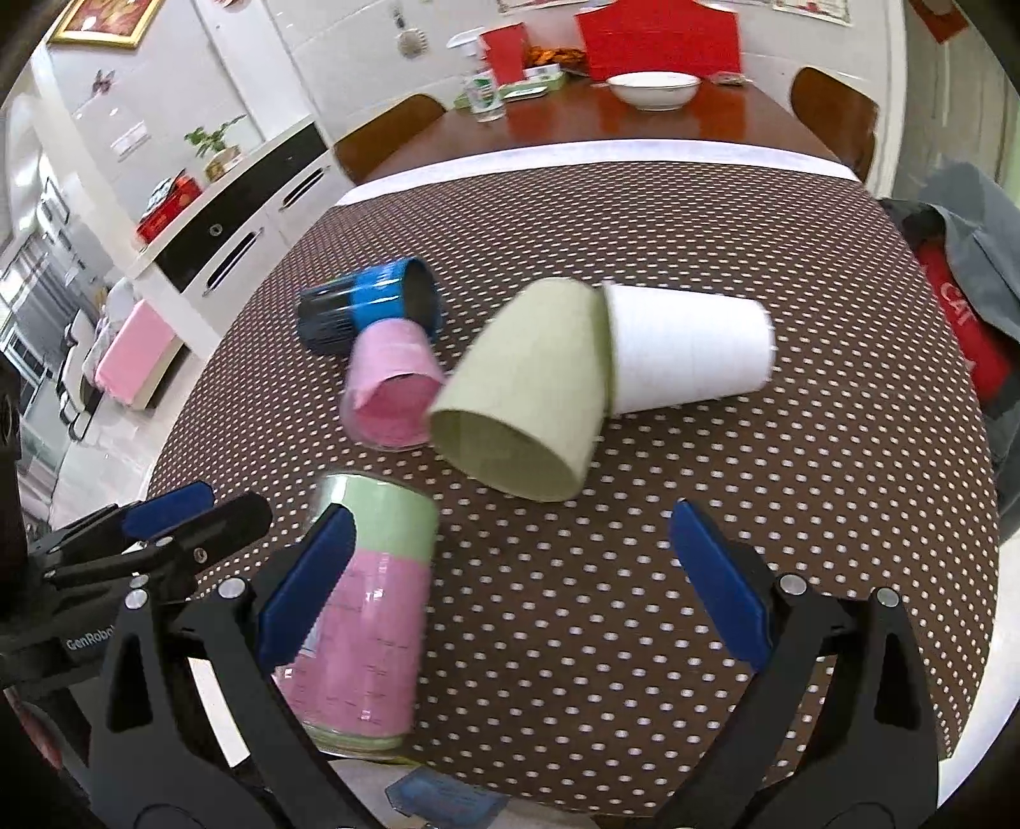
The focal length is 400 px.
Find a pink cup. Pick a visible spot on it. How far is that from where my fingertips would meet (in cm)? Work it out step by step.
Where the fingertips would meet: pixel (516, 503), depth ≈ 12.9 cm
Pink cup: pixel (394, 375), depth ≈ 21.3 cm
Forward = object depth - fingertip depth = 21.3 - 12.9 = 8.4 cm
Right of the fingertips ≈ -6.7 cm
Down from the fingertips ≈ -4.7 cm
Total distance = √(forward² + right² + down²) = √(8.4² + (-6.7)² + (-4.7)²) = 11.7 cm
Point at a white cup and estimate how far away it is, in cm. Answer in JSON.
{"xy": [681, 346], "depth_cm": 17.4}
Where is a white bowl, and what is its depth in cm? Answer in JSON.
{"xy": [646, 90], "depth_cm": 48.4}
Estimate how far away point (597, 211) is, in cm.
35.1
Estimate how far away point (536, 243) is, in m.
0.345
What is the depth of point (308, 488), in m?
0.254
